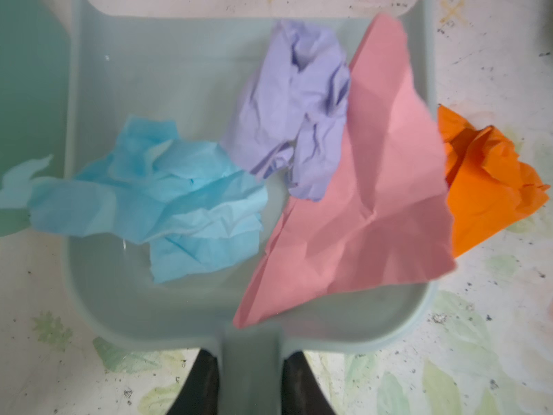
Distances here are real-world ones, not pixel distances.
Straight-line distance, point 22,375 to point 46,319: 4.1 centimeters.
Straight-line distance, point 337,399 to point 191,179: 18.1 centimeters.
Straight-line distance, point 190,64 to point 20,70: 13.9 centimeters.
Point 191,179 has a depth from the camera of 7.3 centimeters.
From where the picture was taken, point 376,82 is about 7.6 centimeters away.
